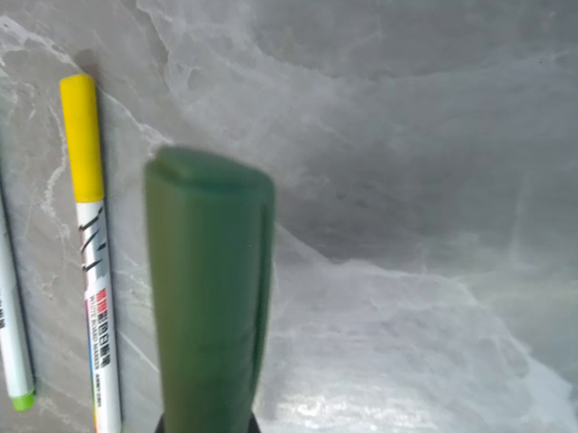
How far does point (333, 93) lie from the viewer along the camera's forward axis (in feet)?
0.399

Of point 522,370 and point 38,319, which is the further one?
point 38,319

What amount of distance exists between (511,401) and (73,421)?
171 mm

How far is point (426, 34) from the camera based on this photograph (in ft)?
0.379

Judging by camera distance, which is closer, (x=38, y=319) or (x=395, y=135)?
(x=395, y=135)

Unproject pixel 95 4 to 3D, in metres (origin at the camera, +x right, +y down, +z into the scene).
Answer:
(-0.069, -0.071, 0.126)

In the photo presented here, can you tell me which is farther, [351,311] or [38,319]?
[38,319]

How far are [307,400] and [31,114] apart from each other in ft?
0.485

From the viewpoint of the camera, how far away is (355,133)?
123 mm

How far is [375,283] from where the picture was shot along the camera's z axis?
131 mm

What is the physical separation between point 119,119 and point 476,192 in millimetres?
117

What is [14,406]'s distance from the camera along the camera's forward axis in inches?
6.15

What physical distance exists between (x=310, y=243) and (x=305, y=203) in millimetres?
13

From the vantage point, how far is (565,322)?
0.125 meters

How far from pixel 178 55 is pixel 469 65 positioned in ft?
0.283

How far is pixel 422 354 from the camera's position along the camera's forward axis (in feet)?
0.435

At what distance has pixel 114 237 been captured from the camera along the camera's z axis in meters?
0.143

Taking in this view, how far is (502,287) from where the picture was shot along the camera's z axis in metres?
0.126

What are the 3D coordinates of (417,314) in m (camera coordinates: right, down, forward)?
(0.038, 0.028, 0.130)

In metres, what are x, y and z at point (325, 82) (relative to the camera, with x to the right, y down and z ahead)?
(0.010, -0.038, 0.121)
